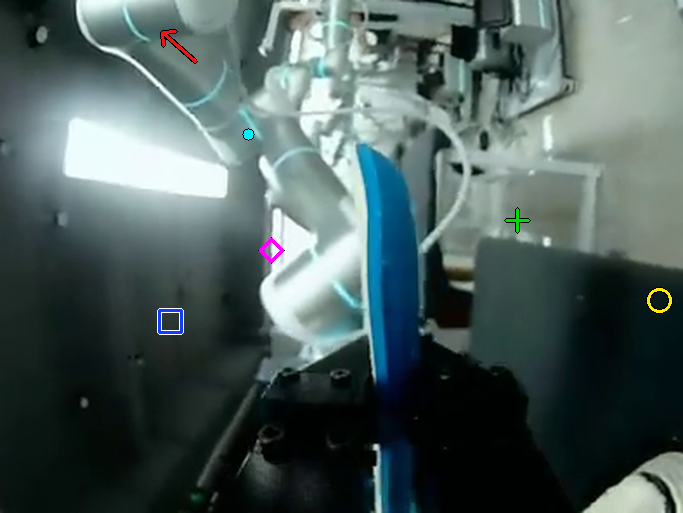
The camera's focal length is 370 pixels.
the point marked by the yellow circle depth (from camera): 0.20 meters
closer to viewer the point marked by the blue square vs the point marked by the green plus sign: the point marked by the green plus sign
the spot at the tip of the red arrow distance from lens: 0.29 meters
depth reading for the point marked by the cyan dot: 0.52 meters
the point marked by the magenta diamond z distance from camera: 5.50 meters
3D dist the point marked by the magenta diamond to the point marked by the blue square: 1.96 meters
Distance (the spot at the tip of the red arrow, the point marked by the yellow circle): 0.51 meters
